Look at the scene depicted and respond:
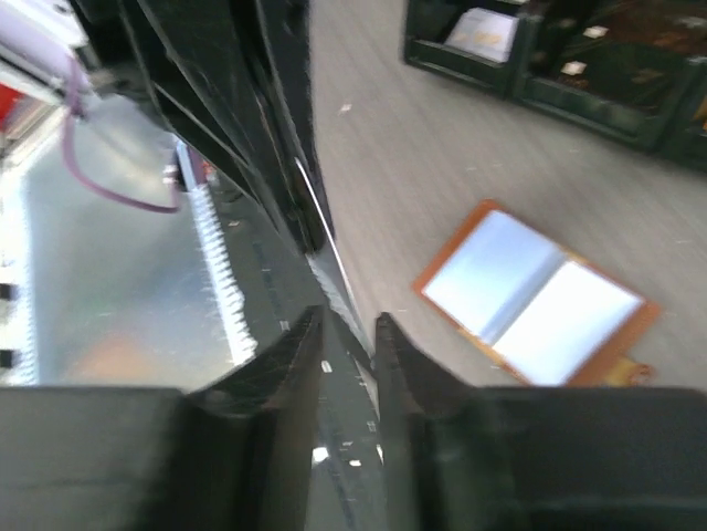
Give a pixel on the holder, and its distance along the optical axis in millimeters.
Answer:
[536, 293], 332 millimeters

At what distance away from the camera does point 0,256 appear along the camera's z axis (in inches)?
29.03

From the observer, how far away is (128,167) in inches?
24.94

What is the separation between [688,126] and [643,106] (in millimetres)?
57

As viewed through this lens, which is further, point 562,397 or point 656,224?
point 656,224

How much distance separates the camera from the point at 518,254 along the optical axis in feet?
1.139

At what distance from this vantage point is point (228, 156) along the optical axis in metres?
0.166

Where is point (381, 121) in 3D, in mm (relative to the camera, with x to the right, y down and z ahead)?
(28, -150, 450)

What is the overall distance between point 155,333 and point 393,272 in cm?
31.1

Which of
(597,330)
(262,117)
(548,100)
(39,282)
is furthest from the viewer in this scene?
(39,282)

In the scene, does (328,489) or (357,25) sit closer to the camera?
(328,489)

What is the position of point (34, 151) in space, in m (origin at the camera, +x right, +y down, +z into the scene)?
(-0.584, -0.208, 0.780)

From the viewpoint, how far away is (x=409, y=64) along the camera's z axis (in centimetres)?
41.7

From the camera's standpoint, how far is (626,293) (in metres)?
0.302

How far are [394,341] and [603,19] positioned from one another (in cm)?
38.6

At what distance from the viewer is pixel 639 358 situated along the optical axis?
0.986 ft

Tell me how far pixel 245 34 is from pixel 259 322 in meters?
0.363

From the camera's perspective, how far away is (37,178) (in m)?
0.752
